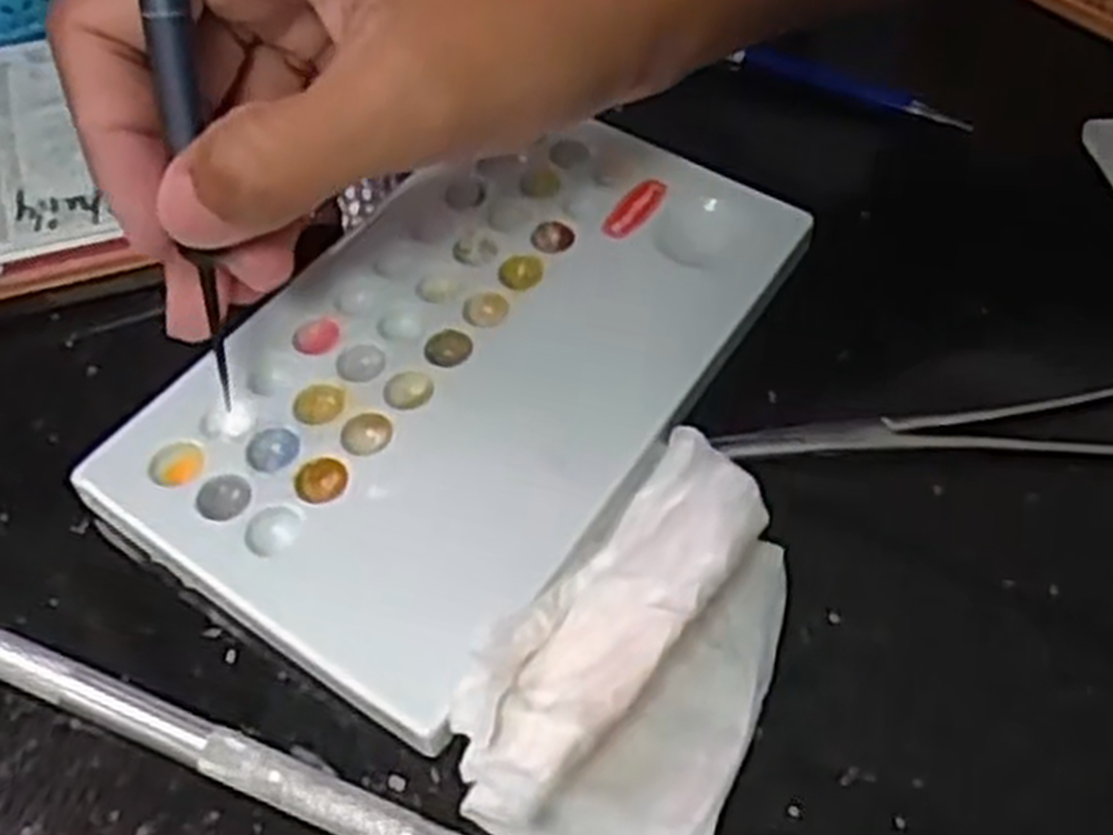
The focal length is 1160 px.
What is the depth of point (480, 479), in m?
0.256
